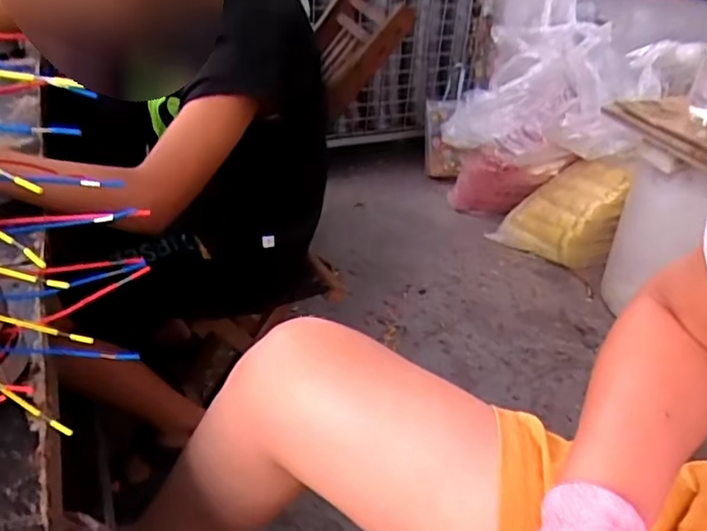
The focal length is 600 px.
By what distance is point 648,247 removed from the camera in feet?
4.273

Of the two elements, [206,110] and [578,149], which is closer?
[206,110]

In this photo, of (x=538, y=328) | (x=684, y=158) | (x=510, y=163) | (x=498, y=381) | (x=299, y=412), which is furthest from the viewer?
(x=510, y=163)

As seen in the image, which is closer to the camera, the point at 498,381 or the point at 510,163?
the point at 498,381

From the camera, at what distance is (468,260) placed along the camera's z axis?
153.9 centimetres

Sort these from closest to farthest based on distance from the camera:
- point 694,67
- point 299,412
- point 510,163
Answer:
point 299,412, point 510,163, point 694,67

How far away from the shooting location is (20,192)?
24.45 inches

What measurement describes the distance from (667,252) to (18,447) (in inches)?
49.66

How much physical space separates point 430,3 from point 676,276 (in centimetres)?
145.4

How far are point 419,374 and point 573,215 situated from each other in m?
1.147

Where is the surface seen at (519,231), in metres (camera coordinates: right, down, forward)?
(0.437, -0.088, 1.578)

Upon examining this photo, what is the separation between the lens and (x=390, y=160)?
1860 mm

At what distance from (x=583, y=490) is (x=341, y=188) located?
5.049 feet

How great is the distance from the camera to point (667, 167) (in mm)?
1136

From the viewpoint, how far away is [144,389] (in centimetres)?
89.6

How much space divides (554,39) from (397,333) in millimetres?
975

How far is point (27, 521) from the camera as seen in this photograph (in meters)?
0.338

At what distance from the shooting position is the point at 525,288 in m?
1.471

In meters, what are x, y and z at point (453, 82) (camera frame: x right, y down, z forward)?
(0.304, -0.557, 1.841)

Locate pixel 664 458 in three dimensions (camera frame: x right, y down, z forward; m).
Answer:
(0.162, 0.100, 0.311)

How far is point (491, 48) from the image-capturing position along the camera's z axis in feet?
6.028

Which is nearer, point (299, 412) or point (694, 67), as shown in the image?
point (299, 412)

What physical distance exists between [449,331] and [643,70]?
0.843m
